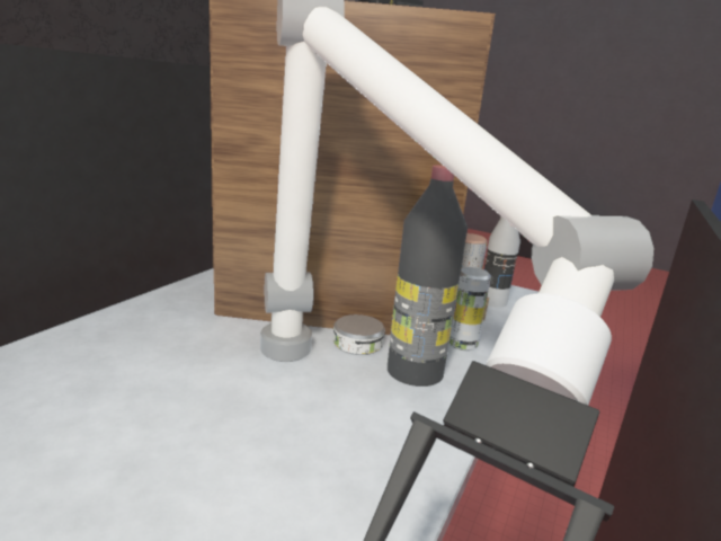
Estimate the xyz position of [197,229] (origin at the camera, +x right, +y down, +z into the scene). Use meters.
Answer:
(-0.400, -0.101, 1.235)

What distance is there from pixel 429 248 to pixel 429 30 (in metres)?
0.315

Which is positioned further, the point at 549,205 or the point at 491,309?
the point at 491,309

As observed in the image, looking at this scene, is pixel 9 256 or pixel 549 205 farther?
pixel 9 256

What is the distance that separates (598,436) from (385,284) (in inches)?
51.81

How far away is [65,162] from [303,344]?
1.823 feet

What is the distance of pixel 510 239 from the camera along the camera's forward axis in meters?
0.991

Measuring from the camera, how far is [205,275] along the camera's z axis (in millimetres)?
1064

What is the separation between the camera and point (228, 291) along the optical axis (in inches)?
34.37

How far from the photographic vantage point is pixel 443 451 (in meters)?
0.602

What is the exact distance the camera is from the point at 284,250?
2.293ft

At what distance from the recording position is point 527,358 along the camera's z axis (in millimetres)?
327

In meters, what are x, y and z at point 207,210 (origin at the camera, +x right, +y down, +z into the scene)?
(-0.380, -0.150, 1.251)

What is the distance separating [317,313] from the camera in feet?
2.868

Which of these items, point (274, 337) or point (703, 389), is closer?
point (703, 389)

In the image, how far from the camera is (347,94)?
750 mm

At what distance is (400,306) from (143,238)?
0.665 m
